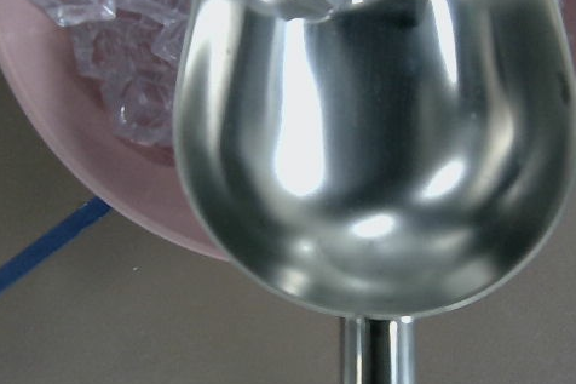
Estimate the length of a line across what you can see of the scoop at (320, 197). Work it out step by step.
True span ≈ 10.2 cm
Edge pixels: (189, 197), (564, 197)
Span in pixels = 564 − 189 = 375 px
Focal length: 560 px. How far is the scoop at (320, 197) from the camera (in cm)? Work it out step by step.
Depth = focal length × true span ÷ span in pixels = 560 × 10.2 ÷ 375 = 15.2 cm
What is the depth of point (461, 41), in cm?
15.1
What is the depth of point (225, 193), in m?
0.14
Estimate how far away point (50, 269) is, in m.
0.28
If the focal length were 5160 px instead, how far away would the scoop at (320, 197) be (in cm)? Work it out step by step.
Depth = focal length × true span ÷ span in pixels = 5160 × 10.2 ÷ 375 = 140.4 cm
